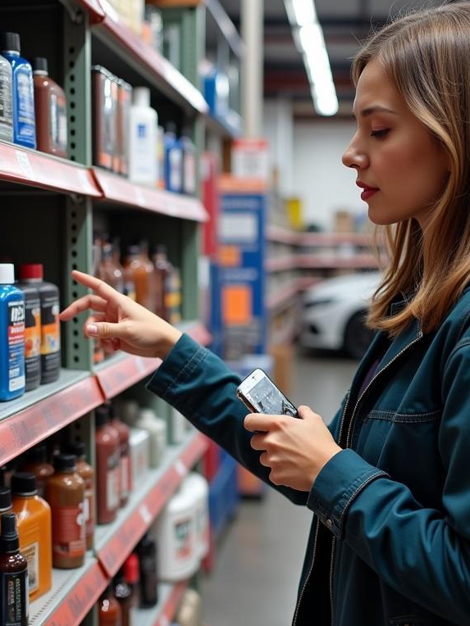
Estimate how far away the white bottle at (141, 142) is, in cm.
244.1
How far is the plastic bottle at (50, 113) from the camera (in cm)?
169.8
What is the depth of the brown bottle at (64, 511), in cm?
183.9
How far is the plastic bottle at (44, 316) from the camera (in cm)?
175.7
